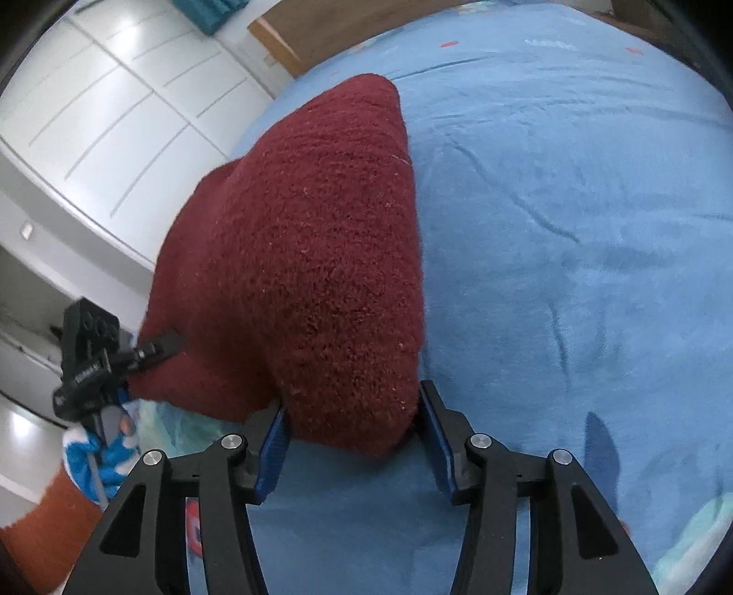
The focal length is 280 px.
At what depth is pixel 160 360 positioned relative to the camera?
0.604ft

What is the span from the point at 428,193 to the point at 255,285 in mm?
133

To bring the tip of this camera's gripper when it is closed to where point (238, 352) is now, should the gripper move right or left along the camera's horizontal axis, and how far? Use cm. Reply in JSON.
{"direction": "left", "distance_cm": 5.7}

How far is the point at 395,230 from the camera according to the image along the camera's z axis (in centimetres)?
9.6

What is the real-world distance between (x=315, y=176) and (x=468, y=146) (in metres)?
0.148

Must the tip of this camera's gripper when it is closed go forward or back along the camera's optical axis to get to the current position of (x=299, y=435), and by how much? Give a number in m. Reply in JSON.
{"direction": "back", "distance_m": 0.028}

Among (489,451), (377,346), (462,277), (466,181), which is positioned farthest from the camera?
(466,181)

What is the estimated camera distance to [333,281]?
86mm

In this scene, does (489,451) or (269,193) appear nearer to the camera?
(489,451)

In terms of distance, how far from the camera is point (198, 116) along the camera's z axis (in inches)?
39.50

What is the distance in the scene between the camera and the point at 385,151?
0.330 feet

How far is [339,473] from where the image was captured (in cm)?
11.7

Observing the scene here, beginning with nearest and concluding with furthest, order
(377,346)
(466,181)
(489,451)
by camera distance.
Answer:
(489,451) → (377,346) → (466,181)

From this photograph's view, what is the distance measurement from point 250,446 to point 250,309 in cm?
4.7

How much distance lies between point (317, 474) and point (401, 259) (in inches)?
4.19

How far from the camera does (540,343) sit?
0.321 ft

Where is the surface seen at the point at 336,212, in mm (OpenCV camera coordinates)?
(-8, -35, 92)

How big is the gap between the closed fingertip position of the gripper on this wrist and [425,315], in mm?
47

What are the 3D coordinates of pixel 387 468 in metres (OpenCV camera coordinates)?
(0.011, 0.066, 0.108)

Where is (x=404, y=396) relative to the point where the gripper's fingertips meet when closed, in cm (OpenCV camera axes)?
(1.3, -0.9, -3.9)

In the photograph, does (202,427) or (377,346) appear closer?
(377,346)

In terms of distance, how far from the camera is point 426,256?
5.88 inches

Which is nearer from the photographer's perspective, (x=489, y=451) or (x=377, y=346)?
(x=489, y=451)

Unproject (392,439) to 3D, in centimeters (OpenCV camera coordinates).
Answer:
(1.1, 4.4, 9.3)

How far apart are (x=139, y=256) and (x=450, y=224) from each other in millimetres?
1172

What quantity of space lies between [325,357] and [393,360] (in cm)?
2.1

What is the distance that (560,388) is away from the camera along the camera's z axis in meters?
0.086
